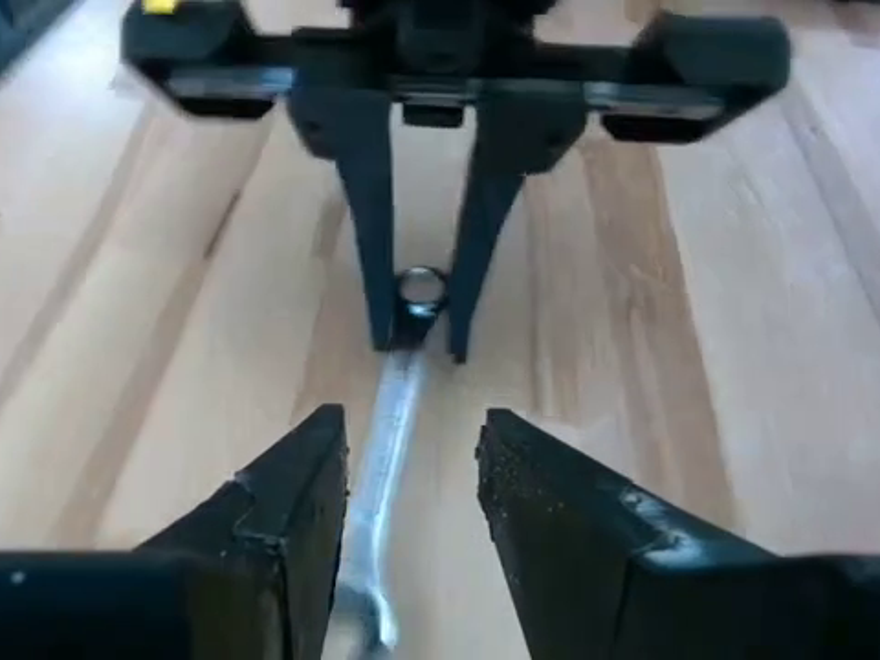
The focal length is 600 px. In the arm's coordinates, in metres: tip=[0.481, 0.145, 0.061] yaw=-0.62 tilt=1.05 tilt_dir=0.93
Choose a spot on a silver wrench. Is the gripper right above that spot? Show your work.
Silver wrench: at (363, 607)
Where the gripper would land: (390, 555)
Error right in the image ≈ -0.007 m
Error up in the image ≈ -0.012 m
Image right, in the arm's axes = (cos(yaw), sin(yaw)) = (cos(-0.62), sin(-0.62)) = (0.814, -0.581)
Image up, in the arm's axes = (-sin(yaw), cos(yaw)) = (0.581, 0.814)
Move = error right · image right + error up · image up = -0.007 · (0.814, -0.581) + (-0.012) · (0.581, 0.814) = (-0.013, -0.006) m
Goal = tip + move = (0.481, 0.145) + (-0.013, -0.006) = (0.468, 0.139) m
Distance to move = √((-0.013)² + (-0.006)²) = 0.014 m
Lined up (within 0.02 m)? 0.014 < 0.02, so yes
